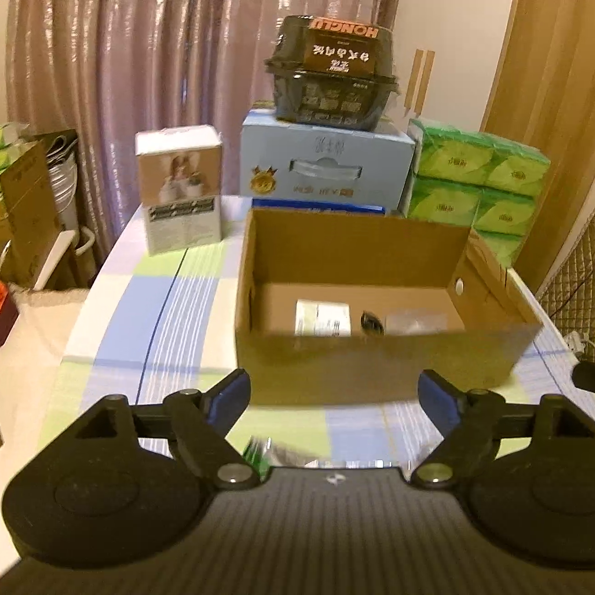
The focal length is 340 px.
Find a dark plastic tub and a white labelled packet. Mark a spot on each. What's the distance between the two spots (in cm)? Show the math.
Dark plastic tub: at (333, 73), depth ≈ 42.8 cm
White labelled packet: at (321, 316), depth ≈ 47.0 cm
Gap across the image ≈ 35.4 cm
Depth gap = 47.0 - 42.8 = 4.2 cm
Distance = √(gap across the image² + depth gap²) = √(35.4² + 4.2²) = 35.6 cm
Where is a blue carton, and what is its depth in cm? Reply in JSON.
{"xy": [324, 165], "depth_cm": 52.9}
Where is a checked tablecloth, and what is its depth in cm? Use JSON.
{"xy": [164, 330], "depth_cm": 43.2}
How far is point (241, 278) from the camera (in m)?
0.334
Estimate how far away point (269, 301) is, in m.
0.507
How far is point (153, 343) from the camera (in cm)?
41.1
